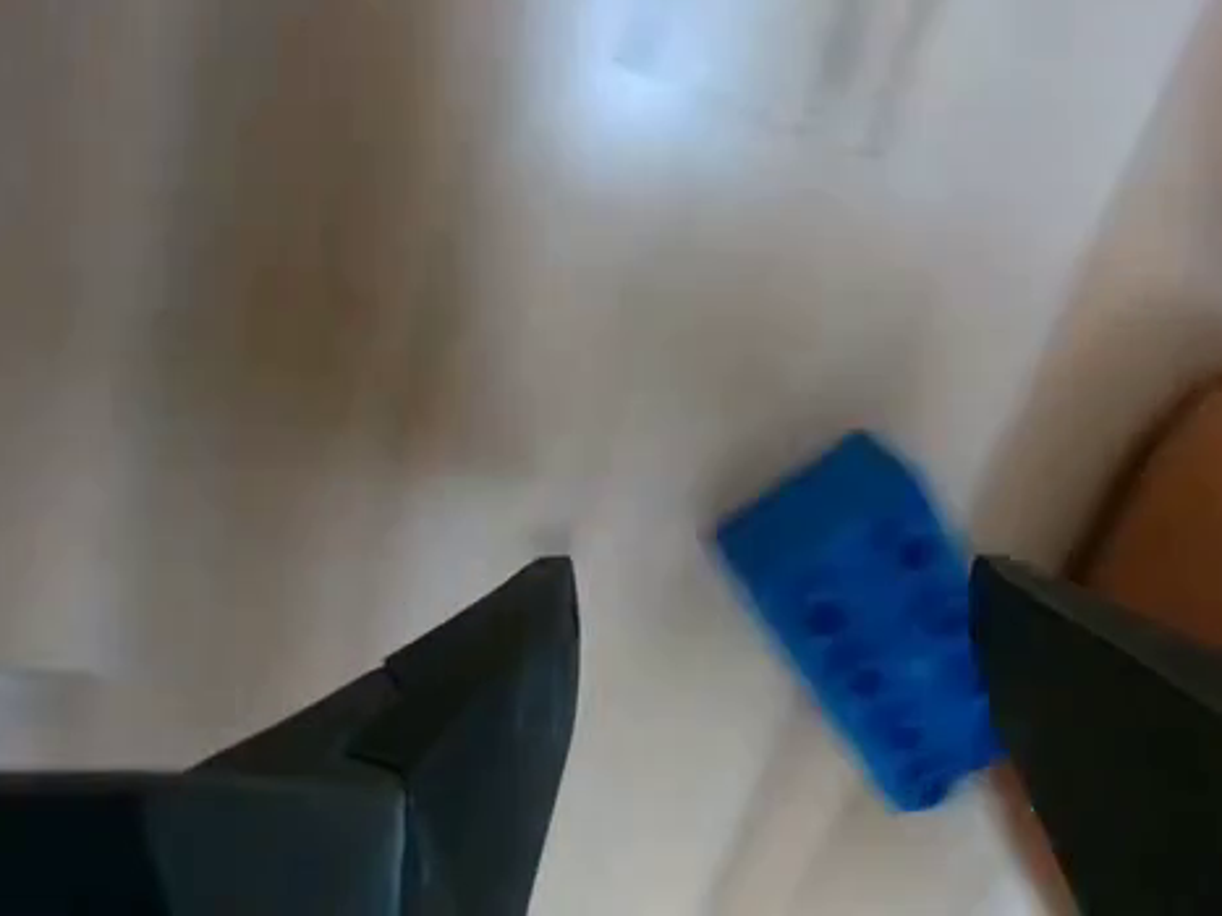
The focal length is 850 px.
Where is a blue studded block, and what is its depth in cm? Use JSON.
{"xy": [859, 616], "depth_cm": 13.1}
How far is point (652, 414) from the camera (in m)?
0.128
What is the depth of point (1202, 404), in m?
0.161
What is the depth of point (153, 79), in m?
0.093
